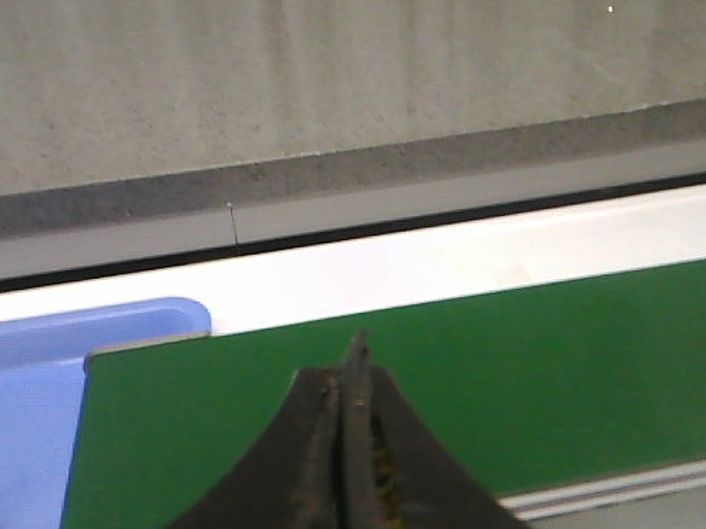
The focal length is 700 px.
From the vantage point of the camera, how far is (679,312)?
444 millimetres

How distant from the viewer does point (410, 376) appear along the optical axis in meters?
0.415

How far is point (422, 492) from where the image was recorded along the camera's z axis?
77 millimetres

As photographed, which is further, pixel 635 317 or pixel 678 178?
pixel 678 178

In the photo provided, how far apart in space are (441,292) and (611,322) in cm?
16.3

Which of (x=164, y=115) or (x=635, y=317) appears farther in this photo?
(x=164, y=115)

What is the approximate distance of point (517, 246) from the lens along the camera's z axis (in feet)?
2.037

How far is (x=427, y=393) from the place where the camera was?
404mm

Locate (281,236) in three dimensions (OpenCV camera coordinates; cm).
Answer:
(-6.6, -2.6, 63.9)

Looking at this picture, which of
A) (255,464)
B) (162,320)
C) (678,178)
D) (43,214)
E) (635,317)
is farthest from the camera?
(678,178)

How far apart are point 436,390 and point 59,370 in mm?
293

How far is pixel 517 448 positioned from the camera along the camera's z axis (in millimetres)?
371

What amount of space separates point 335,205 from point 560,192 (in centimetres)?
21.7

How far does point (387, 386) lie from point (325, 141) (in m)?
0.507

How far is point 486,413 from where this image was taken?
1.280 ft

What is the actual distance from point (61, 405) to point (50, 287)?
6.02 inches

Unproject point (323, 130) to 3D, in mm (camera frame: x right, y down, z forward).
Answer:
(-26, -120, 618)

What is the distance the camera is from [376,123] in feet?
2.043

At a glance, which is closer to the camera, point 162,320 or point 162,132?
point 162,320

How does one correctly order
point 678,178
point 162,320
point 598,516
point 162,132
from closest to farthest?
point 598,516
point 162,320
point 162,132
point 678,178

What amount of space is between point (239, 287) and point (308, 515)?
1.755 feet

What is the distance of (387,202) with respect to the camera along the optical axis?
63.7cm

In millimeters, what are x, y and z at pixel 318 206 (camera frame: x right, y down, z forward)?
(-31, -52, 625)
